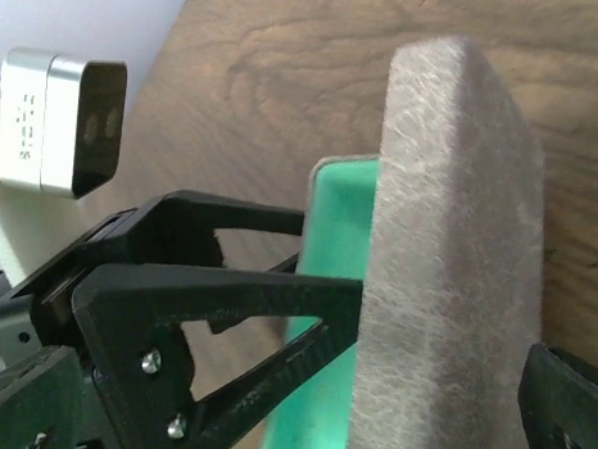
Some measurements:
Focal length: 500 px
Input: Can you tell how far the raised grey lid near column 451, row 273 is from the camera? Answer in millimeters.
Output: 100 mm
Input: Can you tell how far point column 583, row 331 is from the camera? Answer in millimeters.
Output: 140 mm
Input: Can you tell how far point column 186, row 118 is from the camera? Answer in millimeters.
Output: 415 mm
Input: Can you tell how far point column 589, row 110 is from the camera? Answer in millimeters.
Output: 156 mm
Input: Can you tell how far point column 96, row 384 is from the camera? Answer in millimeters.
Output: 132 mm
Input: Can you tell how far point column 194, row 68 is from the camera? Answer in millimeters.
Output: 441 mm
